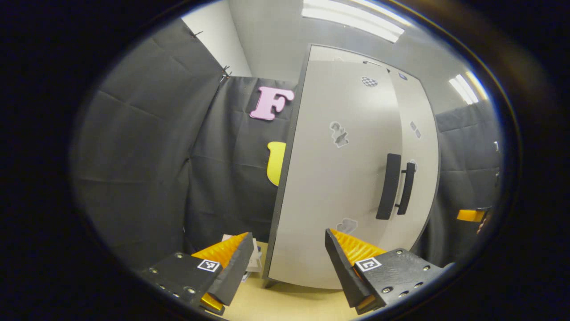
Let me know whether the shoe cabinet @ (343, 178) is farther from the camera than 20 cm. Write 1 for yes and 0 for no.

1

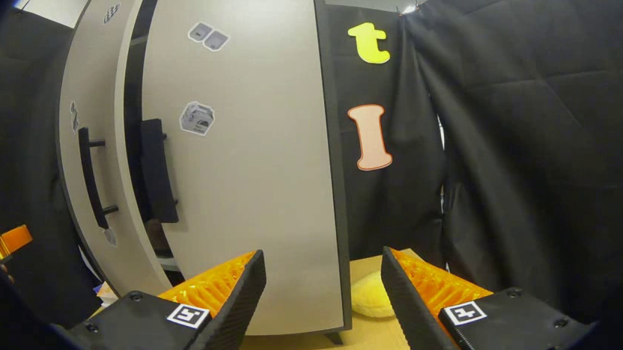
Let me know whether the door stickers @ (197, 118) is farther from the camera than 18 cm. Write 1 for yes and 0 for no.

1

